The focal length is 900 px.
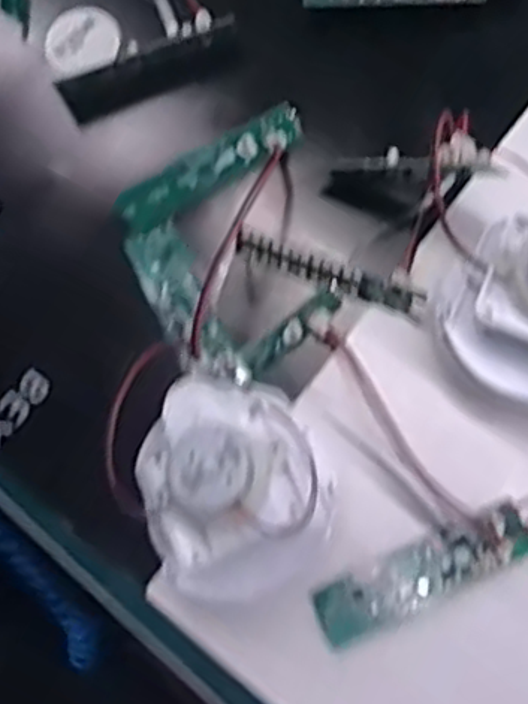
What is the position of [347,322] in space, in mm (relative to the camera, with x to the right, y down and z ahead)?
(36, -13, 371)

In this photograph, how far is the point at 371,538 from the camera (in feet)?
1.160

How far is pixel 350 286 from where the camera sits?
1.217 ft

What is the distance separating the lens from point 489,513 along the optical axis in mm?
343

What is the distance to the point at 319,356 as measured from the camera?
1.212 ft

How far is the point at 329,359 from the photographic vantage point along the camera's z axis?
367 mm

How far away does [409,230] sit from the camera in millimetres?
376

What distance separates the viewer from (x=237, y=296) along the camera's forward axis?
413 mm

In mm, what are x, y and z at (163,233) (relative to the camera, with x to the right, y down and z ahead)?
(-41, -51, 383)

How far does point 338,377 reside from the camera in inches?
14.39

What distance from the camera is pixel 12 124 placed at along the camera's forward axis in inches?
15.74

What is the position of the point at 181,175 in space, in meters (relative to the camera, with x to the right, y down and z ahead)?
(-0.034, -0.077, 0.386)
